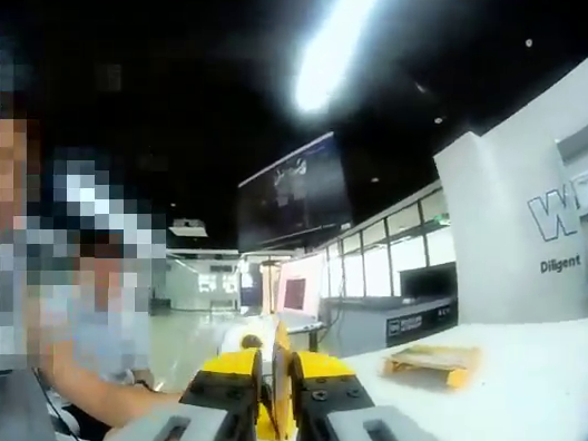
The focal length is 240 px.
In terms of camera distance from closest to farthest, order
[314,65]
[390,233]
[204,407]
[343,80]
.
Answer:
[204,407], [314,65], [343,80], [390,233]

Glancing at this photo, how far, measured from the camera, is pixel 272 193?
0.960m

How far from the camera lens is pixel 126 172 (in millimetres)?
2769

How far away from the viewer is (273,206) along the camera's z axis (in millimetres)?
944

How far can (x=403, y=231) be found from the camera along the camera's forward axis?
13.726 feet

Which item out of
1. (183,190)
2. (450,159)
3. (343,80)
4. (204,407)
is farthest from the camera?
(183,190)

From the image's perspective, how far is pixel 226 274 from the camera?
4715mm

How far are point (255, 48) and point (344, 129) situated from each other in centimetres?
137.4

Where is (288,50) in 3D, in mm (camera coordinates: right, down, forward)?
(-13, -1466, 1637)

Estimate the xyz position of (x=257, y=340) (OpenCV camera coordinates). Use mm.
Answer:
(-40, 135, 240)

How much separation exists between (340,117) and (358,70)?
2.089 ft

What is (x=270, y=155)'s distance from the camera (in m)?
2.927

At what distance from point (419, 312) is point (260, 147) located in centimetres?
264.7

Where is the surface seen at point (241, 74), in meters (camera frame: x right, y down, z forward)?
(-0.454, -1.361, 1.824)

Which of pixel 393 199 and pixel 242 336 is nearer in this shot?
pixel 242 336

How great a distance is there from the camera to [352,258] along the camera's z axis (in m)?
5.493

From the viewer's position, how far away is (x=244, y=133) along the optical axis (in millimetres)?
2544

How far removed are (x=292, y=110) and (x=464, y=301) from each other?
284.8cm

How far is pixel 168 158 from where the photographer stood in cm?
274.4

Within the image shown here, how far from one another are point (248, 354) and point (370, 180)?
3667 millimetres

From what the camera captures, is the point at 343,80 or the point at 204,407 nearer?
the point at 204,407

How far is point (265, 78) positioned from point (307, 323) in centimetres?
207.1

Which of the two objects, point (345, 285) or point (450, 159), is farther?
point (345, 285)
